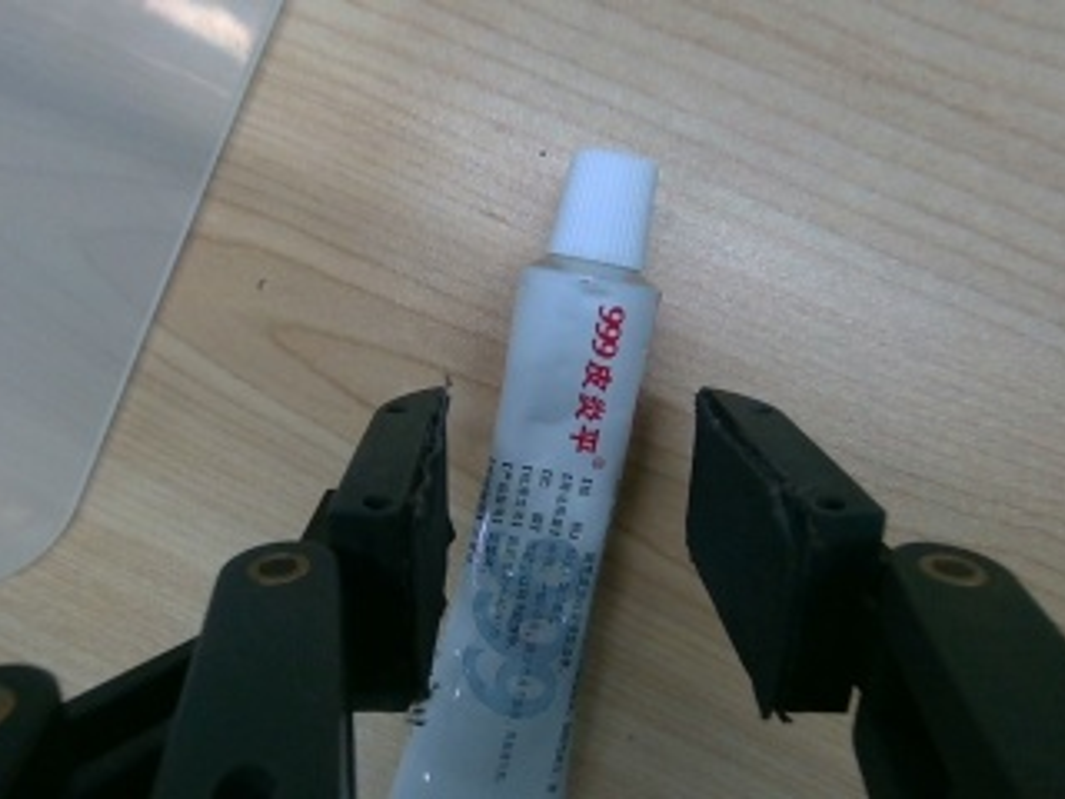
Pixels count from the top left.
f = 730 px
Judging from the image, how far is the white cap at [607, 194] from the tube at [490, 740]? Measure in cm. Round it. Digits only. 9
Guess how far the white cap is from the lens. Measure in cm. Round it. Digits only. 11
